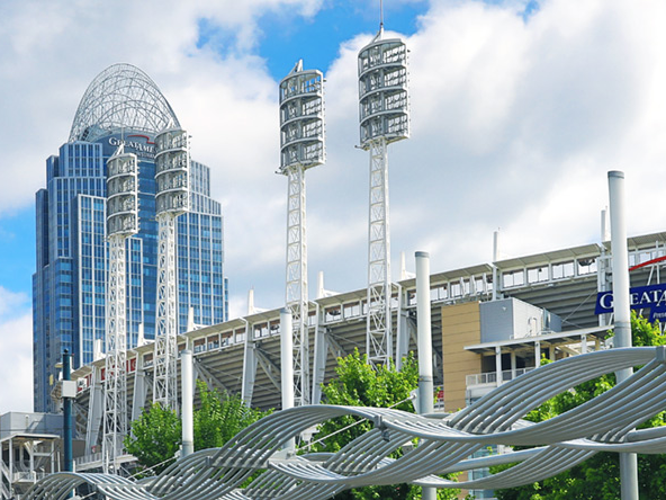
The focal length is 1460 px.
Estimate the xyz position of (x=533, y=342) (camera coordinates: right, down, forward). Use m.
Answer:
(10.06, 4.65, 73.35)

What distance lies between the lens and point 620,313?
21666 millimetres

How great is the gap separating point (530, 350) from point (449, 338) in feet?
14.9

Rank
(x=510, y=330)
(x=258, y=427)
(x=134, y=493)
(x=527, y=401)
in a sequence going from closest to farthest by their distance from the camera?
(x=527, y=401), (x=258, y=427), (x=134, y=493), (x=510, y=330)

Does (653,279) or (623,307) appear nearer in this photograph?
(623,307)

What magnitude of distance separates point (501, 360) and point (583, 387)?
4668 centimetres

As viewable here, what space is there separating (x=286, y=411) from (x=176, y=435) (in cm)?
2949

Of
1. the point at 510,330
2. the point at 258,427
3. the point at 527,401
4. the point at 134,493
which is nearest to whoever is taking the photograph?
the point at 527,401

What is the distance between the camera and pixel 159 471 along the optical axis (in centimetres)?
5207

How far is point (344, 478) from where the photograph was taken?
86.3 ft

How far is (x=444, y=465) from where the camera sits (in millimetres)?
24981

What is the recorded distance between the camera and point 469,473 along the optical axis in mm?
44719

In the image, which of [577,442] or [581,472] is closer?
[577,442]

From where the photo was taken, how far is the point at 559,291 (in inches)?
3151

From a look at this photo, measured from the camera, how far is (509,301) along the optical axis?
74887 mm

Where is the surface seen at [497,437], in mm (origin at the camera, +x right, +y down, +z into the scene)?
(2346, 2667, 20834)

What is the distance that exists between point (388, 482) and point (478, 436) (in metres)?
6.01

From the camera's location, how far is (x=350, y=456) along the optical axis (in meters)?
26.1

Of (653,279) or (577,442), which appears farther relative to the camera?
(653,279)

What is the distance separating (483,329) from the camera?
7579 cm

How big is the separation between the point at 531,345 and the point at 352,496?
39.8 metres

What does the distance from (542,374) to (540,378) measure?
0.20 meters

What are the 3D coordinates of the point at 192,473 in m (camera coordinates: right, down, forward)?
(-2.86, 4.57, 29.75)
